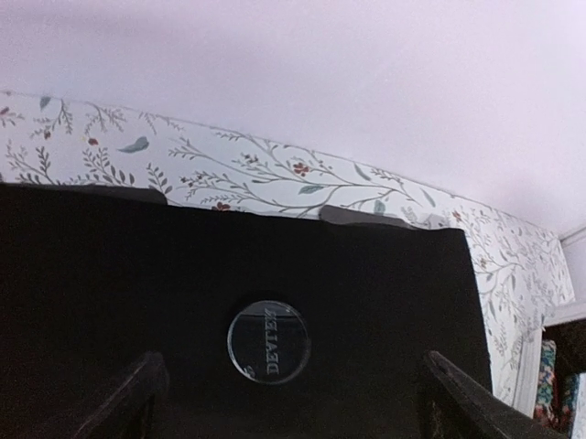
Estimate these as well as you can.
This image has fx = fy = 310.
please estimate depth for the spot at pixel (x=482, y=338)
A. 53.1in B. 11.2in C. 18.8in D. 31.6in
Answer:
B. 11.2in
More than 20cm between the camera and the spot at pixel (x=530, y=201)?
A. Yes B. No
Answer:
A. Yes
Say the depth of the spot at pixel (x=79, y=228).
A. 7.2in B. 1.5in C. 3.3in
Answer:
A. 7.2in
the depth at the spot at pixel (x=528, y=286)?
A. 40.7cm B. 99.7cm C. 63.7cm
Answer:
A. 40.7cm
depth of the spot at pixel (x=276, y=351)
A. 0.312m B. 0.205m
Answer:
B. 0.205m
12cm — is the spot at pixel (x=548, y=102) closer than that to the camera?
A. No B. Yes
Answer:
A. No
